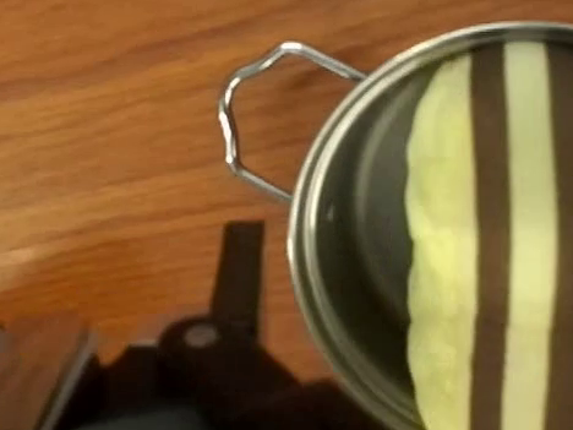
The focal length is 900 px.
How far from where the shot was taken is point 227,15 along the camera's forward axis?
22.3 centimetres

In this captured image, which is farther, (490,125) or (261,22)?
(261,22)

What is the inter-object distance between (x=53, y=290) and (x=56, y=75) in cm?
6.5

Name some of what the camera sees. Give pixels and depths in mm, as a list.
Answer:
- pot (376, 216): 195 mm

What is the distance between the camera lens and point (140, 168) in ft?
0.806

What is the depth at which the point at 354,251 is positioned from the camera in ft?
0.642

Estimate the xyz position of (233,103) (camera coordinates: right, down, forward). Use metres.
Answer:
(-0.014, -0.029, 0.231)

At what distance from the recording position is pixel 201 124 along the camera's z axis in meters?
0.235

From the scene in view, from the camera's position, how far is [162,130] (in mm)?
239

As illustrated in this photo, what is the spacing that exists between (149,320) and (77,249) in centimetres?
2.9

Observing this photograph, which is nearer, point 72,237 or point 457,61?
point 457,61

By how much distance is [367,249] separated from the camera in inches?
7.77

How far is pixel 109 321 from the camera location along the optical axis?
26.5 centimetres

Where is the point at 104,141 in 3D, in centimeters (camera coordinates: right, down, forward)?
(-4.9, -2.0, 24.6)

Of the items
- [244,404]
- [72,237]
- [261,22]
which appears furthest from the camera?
[72,237]

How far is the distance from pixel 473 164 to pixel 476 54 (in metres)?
0.022

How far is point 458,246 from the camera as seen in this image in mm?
161

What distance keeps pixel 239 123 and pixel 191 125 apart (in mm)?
13
